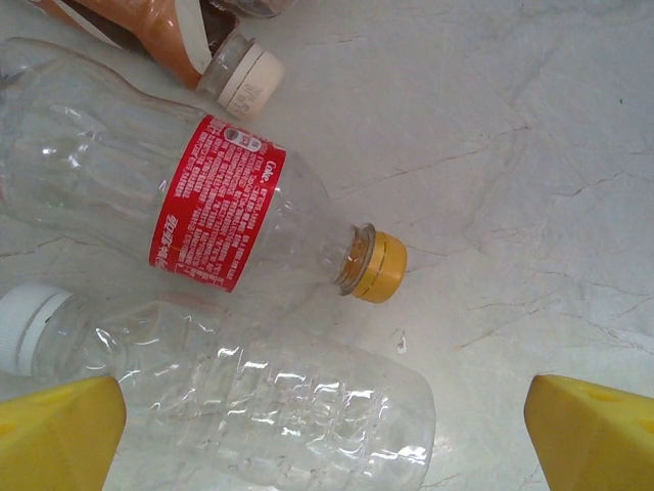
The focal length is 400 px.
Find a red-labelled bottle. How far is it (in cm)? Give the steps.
Location: (220, 205)
Endpoints: (163, 268), (216, 118)
Apparent span = sqrt((216 - 163)**2 + (268 - 118)**2) = 159 px
Real span ~ 5.5 cm
Depth = focal length * real span / apparent span = 400 * 5.5 / 159 = 13.8 cm
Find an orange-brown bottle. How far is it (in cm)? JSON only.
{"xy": [174, 46], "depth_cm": 16.0}
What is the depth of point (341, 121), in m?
0.213
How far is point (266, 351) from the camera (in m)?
0.139
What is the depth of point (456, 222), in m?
0.225
